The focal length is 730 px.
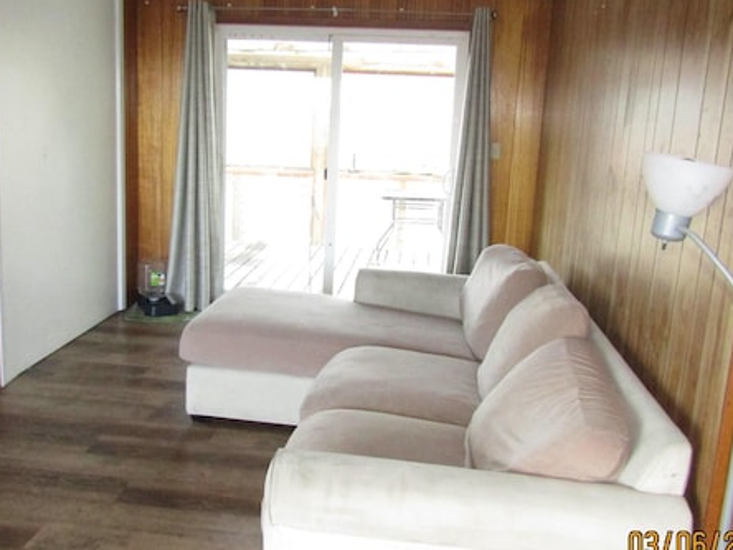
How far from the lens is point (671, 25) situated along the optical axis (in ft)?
7.89

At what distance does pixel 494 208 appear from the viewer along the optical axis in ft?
16.7

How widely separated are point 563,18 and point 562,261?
155cm

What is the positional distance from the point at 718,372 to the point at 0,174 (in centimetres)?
325

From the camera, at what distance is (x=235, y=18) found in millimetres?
5028

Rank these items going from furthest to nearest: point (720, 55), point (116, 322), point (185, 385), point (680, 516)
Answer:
point (116, 322)
point (185, 385)
point (720, 55)
point (680, 516)

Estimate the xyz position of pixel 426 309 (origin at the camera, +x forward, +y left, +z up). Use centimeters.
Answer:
(376, -31, -18)

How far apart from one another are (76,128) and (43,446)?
207 cm

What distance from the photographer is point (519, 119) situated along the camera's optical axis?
498 cm

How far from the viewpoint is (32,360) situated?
3966mm

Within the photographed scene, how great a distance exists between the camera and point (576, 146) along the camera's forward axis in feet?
12.5

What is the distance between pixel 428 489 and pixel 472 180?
3478 millimetres

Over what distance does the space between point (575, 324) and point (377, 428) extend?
72 cm

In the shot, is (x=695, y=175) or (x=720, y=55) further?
(x=720, y=55)

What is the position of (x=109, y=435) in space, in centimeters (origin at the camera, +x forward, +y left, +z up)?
(321, 115, -71)

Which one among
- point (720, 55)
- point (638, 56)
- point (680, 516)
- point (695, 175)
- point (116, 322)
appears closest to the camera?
point (695, 175)

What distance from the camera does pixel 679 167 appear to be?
1.40 m

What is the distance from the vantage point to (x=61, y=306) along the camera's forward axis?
429 centimetres

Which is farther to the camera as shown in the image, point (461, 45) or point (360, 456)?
point (461, 45)

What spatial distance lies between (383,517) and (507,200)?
3691mm

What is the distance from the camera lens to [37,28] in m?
3.75

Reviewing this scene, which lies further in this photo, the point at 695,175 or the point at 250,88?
the point at 250,88

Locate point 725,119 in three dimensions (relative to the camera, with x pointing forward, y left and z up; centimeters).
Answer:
(192, -92, 40)
